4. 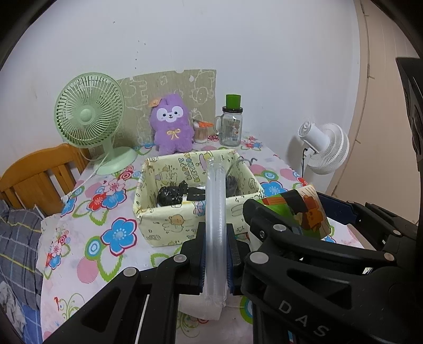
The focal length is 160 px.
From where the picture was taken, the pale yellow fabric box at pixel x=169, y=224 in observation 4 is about 9 inches away.
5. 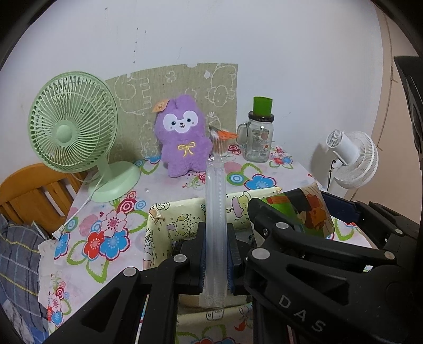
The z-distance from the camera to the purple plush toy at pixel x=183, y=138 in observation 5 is 15 inches.
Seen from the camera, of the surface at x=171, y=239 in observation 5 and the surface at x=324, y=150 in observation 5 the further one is the surface at x=324, y=150 in observation 5.
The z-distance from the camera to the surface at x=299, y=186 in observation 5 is 15 inches.
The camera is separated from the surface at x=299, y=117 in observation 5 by 22 inches.
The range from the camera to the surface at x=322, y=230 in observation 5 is 4 inches.
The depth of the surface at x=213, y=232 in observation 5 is 4 inches.
